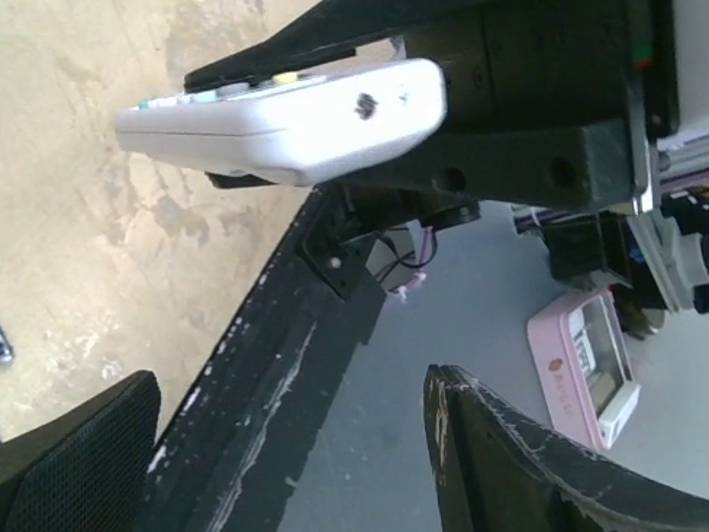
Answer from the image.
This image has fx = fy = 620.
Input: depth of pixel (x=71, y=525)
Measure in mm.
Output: 97 mm
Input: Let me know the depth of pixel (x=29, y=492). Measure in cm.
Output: 8.3 cm
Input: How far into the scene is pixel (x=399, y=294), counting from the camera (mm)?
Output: 619 mm
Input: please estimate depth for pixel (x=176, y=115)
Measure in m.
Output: 0.158 m
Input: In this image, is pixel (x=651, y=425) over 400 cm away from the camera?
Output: no
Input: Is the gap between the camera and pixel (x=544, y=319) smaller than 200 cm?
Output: yes
